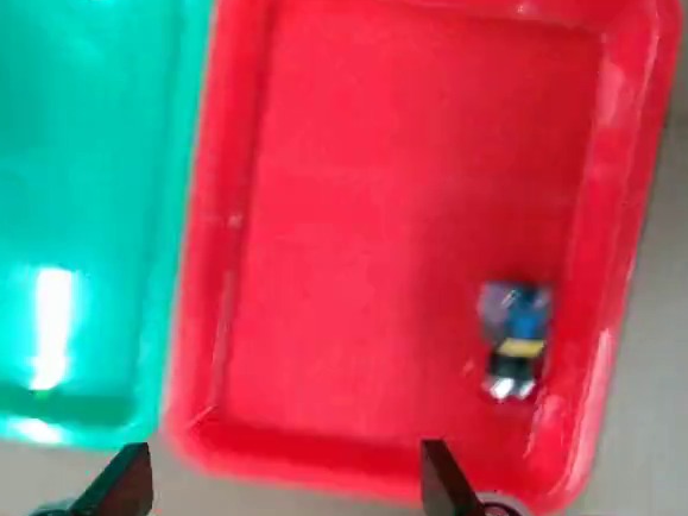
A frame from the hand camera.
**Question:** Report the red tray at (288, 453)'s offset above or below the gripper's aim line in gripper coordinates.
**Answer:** down: 68 mm

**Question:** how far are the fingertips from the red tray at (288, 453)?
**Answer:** 144 mm

